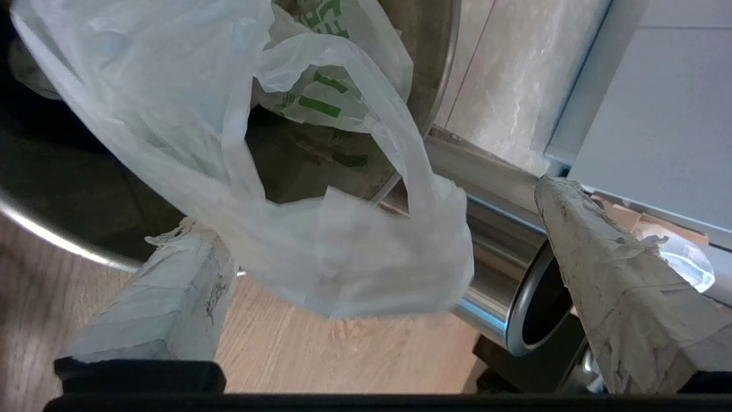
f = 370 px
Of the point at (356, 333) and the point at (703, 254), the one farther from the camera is the point at (703, 254).
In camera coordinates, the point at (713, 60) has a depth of 71.4 centimetres.
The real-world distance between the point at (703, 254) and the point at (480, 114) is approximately 70.4 centimetres.
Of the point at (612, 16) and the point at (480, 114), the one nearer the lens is the point at (480, 114).
